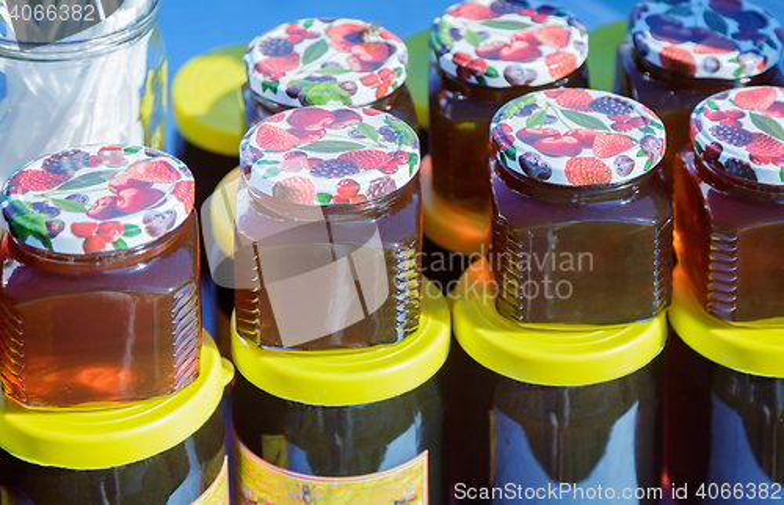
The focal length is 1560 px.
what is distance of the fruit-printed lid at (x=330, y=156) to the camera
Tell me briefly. 615 millimetres from the camera.
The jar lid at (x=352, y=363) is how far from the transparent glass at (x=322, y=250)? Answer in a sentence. That's roughly 58 millimetres.
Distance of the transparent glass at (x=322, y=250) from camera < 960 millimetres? yes
